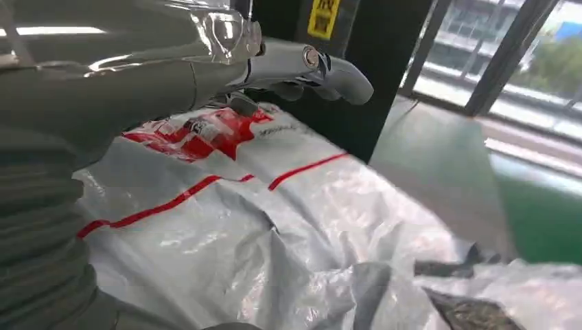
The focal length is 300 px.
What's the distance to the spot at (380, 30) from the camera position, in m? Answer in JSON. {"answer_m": 0.214}
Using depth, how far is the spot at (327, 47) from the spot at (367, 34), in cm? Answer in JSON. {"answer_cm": 3.3}
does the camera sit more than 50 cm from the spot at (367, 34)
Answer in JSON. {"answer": false}
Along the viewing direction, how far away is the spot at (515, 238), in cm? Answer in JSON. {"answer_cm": 24.1}
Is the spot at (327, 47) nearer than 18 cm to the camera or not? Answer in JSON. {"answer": false}
